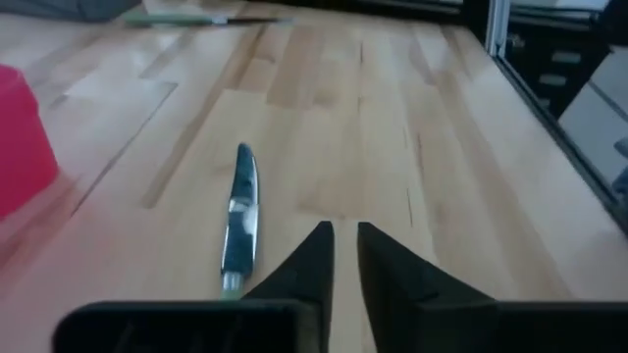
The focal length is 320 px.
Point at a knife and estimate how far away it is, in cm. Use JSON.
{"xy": [242, 210], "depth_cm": 19.7}
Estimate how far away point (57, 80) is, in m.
0.291
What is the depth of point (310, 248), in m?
0.082
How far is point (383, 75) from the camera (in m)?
0.360
